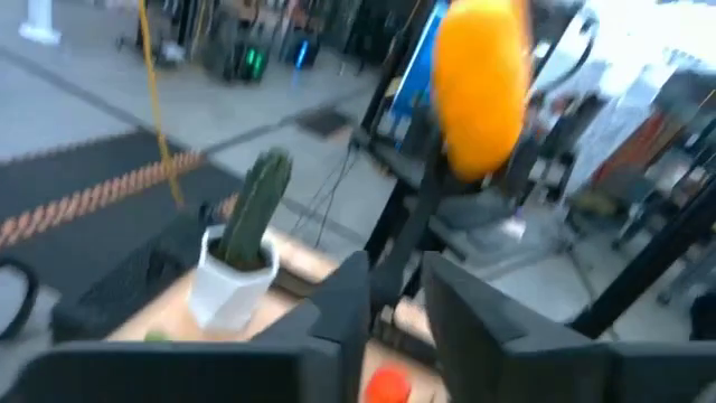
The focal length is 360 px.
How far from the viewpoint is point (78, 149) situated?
225.6cm

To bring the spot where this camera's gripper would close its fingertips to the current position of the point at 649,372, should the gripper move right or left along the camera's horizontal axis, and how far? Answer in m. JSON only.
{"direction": "right", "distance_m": 0.018}

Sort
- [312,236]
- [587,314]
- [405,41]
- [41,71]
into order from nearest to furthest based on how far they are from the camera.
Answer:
[587,314], [405,41], [312,236], [41,71]

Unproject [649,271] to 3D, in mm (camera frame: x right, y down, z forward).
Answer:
(463, 107, 574)

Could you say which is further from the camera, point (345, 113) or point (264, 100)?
point (345, 113)

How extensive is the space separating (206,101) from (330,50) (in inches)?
107.60

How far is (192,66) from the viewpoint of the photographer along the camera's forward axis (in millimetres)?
4478

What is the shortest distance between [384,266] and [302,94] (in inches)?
192.79

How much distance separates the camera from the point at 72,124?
2.45 m

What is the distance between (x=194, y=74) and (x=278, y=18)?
1.56m

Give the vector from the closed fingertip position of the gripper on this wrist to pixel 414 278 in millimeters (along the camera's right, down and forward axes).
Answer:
(273, 369, 1812)

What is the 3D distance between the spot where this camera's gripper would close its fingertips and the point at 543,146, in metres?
0.27

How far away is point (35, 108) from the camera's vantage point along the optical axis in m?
2.43

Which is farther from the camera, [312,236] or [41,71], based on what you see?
[41,71]

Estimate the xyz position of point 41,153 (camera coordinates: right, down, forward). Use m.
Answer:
(-1.853, -0.296, 2.079)

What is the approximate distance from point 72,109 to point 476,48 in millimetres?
3289

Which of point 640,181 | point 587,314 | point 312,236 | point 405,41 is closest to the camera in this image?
point 587,314

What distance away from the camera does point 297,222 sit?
103.59 inches

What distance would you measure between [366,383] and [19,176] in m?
2.21

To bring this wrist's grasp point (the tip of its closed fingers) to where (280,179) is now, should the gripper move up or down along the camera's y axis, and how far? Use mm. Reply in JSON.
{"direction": "up", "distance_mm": 56}

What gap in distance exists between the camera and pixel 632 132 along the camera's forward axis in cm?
467.5

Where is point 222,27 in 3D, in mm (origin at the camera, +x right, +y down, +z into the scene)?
(-1760, -2249, 4555)

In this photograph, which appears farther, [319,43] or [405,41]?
[319,43]

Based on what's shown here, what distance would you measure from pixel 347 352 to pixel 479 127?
0.20m

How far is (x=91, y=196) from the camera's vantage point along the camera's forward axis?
6.406ft

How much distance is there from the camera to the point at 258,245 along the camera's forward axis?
612 millimetres

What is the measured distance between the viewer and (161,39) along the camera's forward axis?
4.34 m
